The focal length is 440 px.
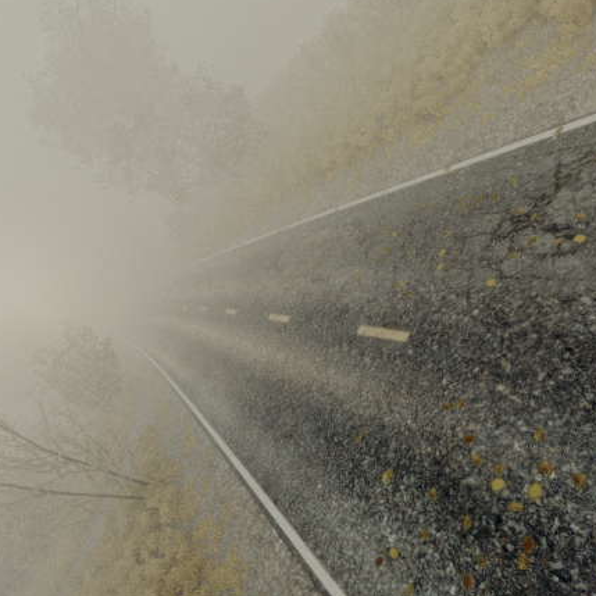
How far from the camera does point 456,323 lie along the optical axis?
6.23 m

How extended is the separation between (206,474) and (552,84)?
11614 millimetres

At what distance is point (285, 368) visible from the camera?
10.3 m

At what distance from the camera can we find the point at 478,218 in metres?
7.05

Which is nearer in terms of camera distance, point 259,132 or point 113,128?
point 113,128

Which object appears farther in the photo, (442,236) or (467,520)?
(442,236)

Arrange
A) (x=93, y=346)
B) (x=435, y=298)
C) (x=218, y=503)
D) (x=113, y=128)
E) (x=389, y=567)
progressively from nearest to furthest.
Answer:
(x=389, y=567), (x=435, y=298), (x=218, y=503), (x=113, y=128), (x=93, y=346)

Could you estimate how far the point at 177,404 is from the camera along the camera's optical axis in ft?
58.4

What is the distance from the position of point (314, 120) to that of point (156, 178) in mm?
14373

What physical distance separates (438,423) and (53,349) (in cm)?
2844

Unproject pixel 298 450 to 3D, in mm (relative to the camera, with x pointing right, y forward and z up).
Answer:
(2, 8189, -2825)

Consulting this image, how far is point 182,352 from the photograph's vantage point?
2075 centimetres

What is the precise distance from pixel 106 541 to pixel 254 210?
15.4 metres

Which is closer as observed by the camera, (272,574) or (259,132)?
(272,574)

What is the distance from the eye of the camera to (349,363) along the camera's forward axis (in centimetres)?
807

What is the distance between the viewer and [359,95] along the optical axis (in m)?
16.1

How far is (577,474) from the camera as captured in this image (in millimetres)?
3938

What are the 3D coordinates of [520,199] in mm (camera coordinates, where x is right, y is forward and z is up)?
(3248, 6472, 1441)

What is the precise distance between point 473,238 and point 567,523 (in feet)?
13.9

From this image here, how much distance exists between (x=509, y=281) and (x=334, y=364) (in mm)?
3727

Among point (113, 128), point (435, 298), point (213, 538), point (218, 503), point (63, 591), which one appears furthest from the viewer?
point (113, 128)
